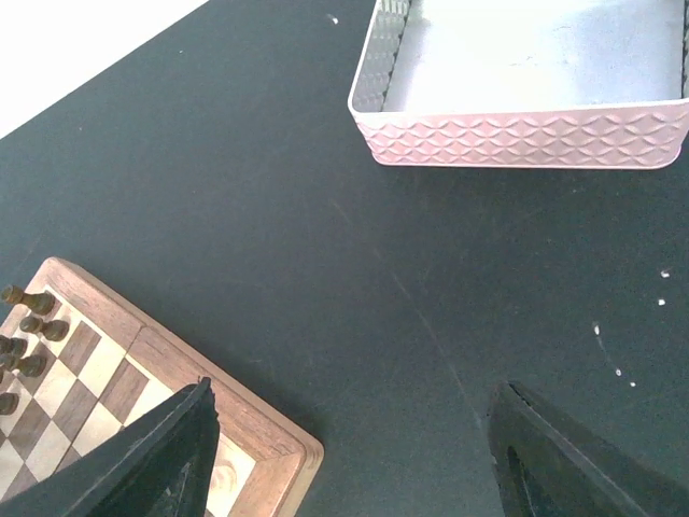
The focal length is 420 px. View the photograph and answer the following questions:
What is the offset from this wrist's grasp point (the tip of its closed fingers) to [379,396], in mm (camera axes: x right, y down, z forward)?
(18, 41, 132)

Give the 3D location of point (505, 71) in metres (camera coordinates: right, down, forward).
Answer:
(0.107, -0.122, 0.272)

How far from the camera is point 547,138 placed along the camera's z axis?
0.215 m

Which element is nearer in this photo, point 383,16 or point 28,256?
point 383,16

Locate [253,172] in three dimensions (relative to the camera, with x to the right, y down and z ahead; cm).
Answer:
(-6.7, -6.7, 32.6)

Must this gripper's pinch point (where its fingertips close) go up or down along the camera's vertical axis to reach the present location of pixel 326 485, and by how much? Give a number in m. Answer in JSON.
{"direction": "down", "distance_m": 0.085}

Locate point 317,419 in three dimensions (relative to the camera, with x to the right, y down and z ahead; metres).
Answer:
(-0.013, 0.089, 0.236)

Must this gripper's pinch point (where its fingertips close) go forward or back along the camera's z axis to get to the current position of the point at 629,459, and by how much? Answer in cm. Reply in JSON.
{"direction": "back", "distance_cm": 3.6}

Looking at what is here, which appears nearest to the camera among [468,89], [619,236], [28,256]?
[619,236]

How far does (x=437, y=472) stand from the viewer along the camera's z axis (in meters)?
0.203

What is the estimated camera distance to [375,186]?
10.96 inches

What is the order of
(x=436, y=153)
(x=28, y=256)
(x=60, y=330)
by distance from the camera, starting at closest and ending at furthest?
(x=436, y=153) < (x=60, y=330) < (x=28, y=256)

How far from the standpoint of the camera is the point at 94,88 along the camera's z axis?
47.7cm

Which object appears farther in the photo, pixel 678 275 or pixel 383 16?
pixel 383 16

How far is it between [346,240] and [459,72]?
5.46 inches

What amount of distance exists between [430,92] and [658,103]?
0.459 ft

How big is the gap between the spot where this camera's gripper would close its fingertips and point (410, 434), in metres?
0.135

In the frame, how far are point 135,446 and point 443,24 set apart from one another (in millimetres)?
333

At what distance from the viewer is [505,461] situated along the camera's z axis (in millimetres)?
85

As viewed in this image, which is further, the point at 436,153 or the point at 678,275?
the point at 436,153

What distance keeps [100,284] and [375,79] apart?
25.4 centimetres

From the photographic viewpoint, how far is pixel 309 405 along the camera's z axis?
0.789 feet

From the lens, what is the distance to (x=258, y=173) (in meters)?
0.324

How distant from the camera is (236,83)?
37.7 centimetres

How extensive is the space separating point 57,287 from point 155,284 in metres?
0.081

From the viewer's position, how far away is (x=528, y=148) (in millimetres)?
226

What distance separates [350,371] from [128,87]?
0.398 meters
